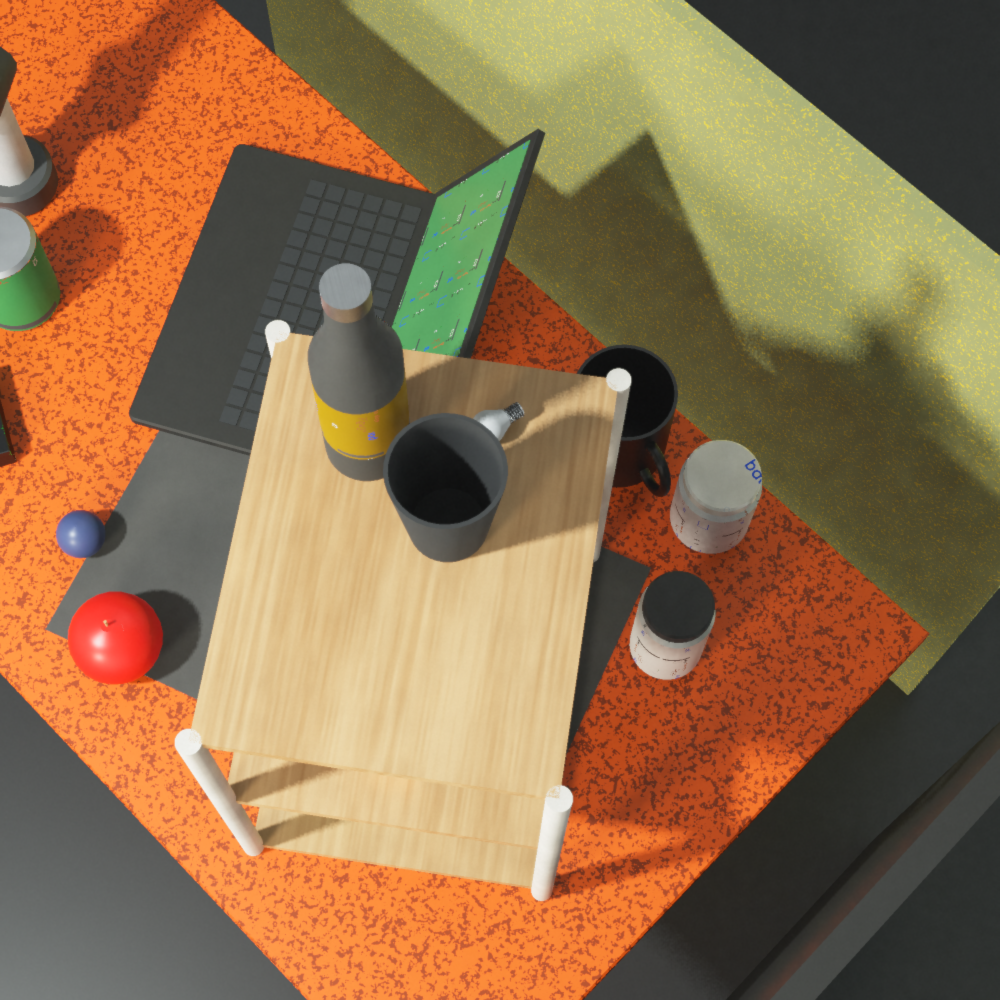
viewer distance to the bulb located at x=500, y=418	1.26 meters.
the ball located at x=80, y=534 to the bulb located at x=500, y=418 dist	0.51 meters.
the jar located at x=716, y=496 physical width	0.07 meters.
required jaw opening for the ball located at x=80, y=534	0.04 meters.
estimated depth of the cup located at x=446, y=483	1.26 meters.
